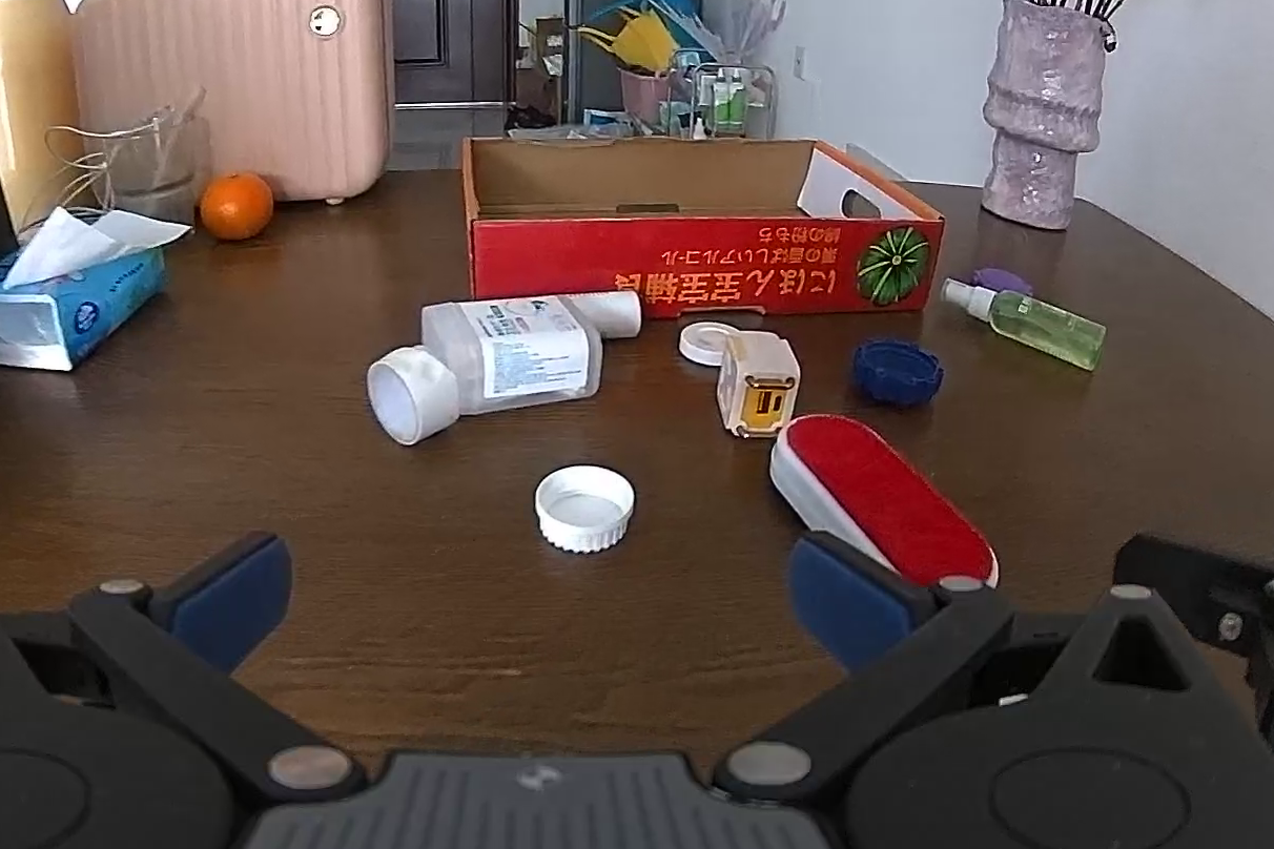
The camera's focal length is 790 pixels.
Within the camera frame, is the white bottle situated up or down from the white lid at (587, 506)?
up
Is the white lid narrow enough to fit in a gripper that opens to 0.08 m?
yes
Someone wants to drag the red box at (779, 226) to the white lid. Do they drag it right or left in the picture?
left
